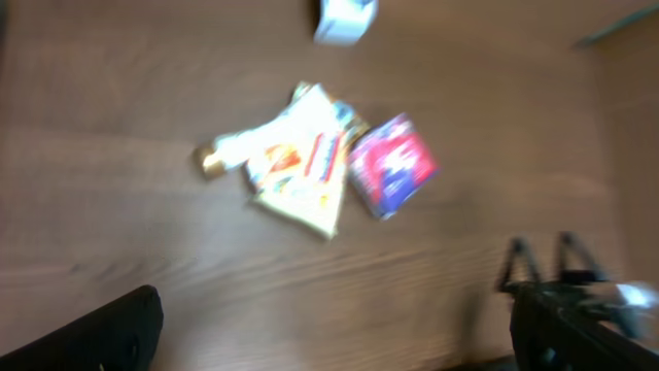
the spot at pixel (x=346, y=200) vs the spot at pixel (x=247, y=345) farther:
the spot at pixel (x=346, y=200)
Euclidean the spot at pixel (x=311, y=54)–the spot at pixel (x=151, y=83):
25cm
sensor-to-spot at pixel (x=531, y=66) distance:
80cm
